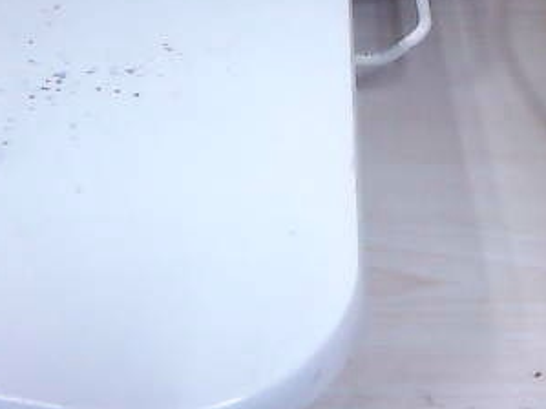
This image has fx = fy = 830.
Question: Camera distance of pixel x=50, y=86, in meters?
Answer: Close to 0.275 m.

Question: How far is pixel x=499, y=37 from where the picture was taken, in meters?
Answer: Maybe 0.394 m.

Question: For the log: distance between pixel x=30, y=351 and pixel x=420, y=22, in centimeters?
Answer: Straight line: 22.1 cm.

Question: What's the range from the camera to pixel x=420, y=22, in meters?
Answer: Its depth is about 0.347 m.

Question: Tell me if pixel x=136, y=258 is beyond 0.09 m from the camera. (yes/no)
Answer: Yes.

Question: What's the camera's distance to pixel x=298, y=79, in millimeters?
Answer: 275 mm from the camera.

